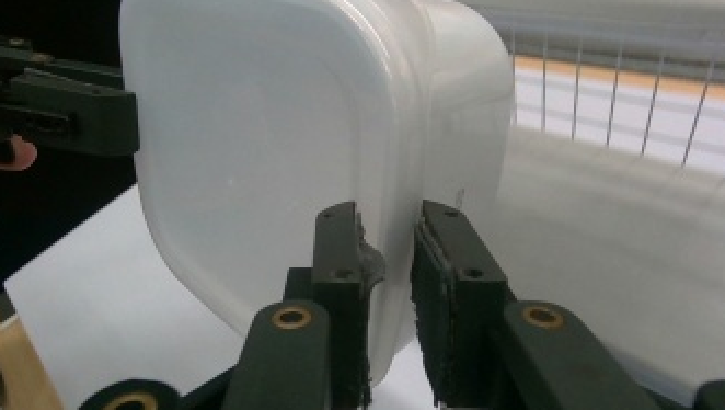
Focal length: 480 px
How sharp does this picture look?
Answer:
Slightly soft and grainy
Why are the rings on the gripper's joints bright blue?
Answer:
The rings on the gripper's joints aren't blue; they are a brassy gold colour.
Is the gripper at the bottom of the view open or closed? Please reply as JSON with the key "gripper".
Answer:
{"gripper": "open"}
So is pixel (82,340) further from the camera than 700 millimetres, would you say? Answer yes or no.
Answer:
No
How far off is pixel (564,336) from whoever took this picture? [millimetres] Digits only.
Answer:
66
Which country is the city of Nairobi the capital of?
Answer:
Nairobi is the capital of Kenya.
